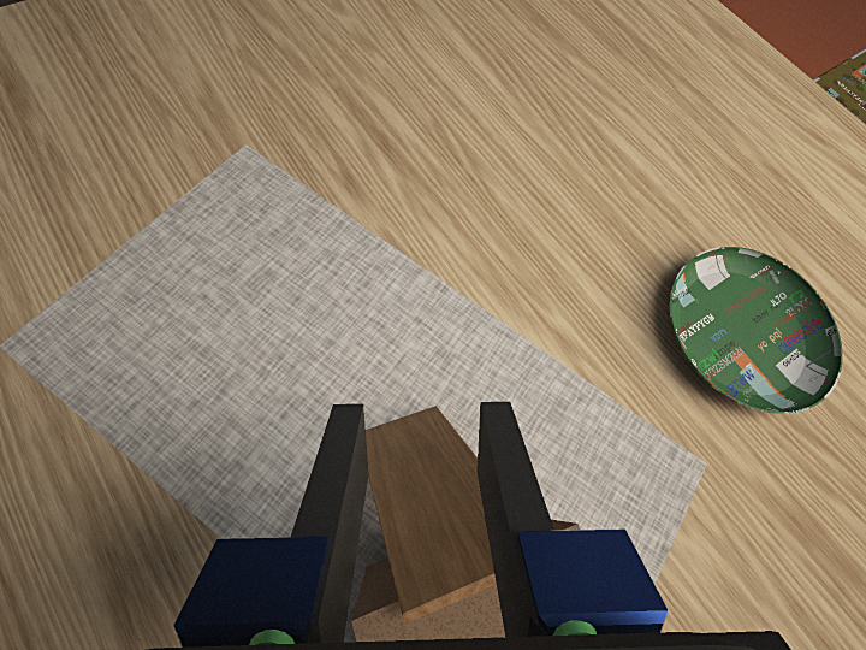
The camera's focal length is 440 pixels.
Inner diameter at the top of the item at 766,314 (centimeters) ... 14.3 cm
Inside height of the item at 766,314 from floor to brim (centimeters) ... 1.5 cm
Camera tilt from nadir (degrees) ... 22 deg
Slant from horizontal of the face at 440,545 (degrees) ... 59 deg
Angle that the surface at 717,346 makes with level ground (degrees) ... 0 deg
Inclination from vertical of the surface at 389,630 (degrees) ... 90 deg
